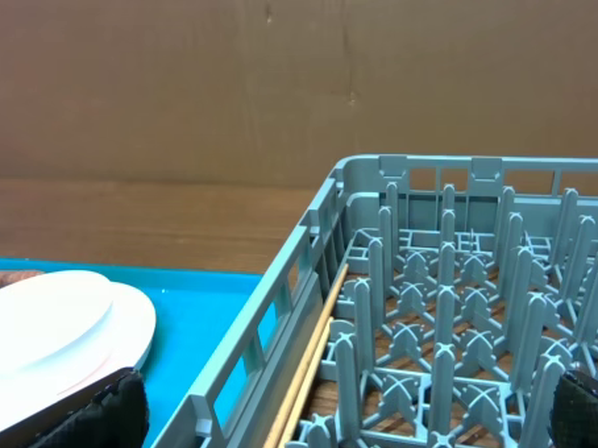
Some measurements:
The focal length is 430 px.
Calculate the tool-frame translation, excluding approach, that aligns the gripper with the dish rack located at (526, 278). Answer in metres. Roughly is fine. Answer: right: 0.12 m, then down: 0.08 m
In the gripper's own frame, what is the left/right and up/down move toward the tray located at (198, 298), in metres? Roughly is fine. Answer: left: 0.15 m, then down: 0.16 m
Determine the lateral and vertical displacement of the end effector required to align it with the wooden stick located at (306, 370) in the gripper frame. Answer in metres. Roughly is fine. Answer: left: 0.03 m, then down: 0.14 m
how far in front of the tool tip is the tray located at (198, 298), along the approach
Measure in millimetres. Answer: roughly 283 mm
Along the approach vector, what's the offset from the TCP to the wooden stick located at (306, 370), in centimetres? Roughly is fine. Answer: roughly 16 cm
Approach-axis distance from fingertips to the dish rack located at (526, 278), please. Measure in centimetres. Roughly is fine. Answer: roughly 19 cm
